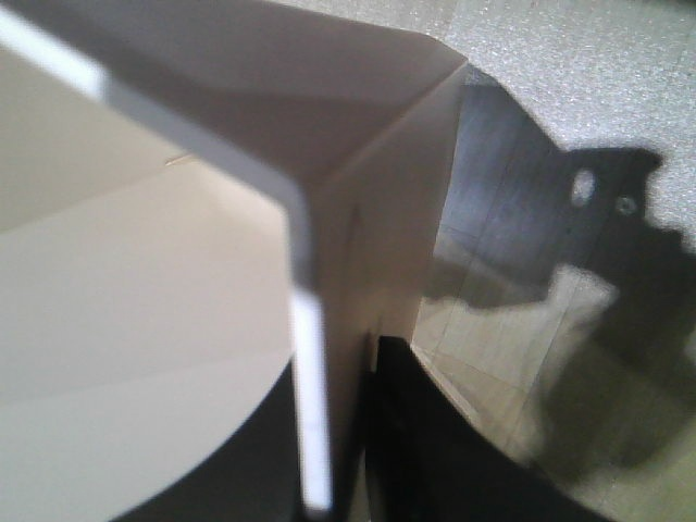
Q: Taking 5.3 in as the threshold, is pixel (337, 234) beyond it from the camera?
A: no
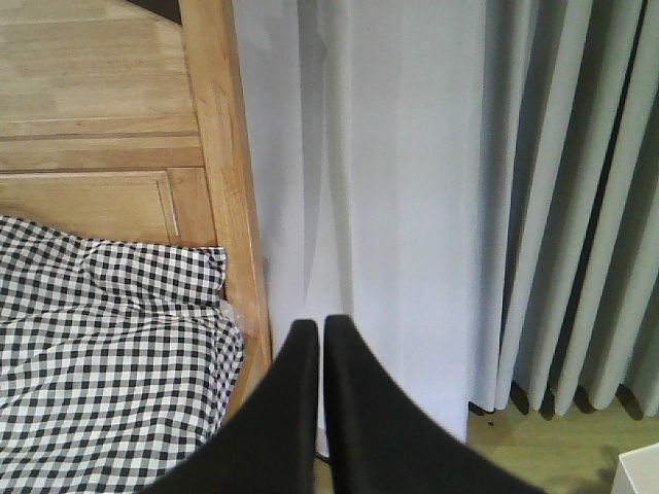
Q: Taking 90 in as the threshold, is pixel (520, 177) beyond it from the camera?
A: no
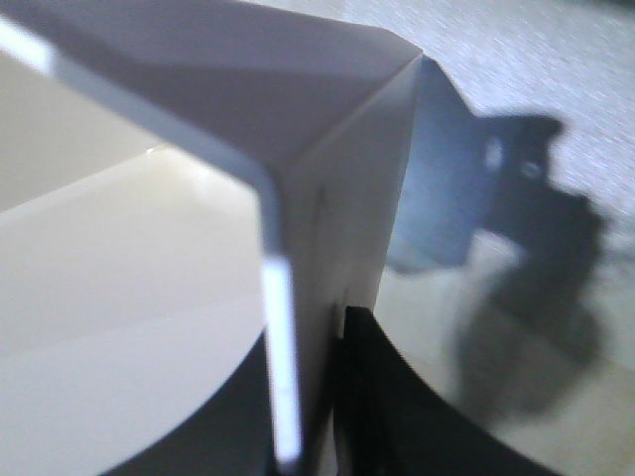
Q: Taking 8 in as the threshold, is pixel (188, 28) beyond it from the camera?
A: no
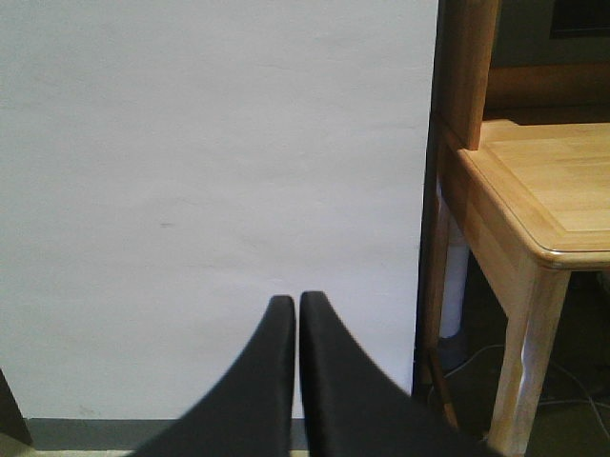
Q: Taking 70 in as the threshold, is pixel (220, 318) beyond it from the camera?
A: no
